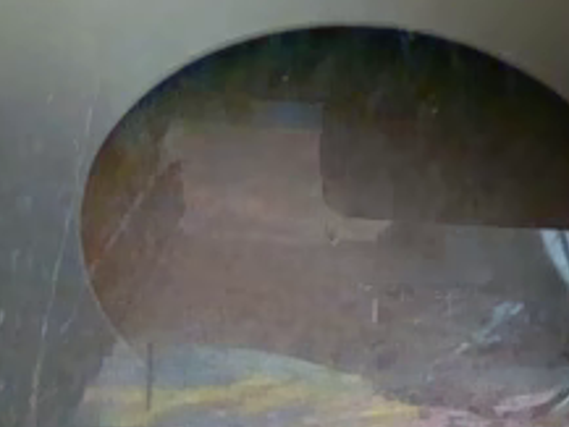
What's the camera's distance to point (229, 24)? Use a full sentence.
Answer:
The camera sees point (229, 24) at a depth of 7.3 cm.
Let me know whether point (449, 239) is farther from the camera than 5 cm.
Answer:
Yes.
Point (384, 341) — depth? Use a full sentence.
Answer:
In camera coordinates, point (384, 341) has a depth of 8.7 cm.
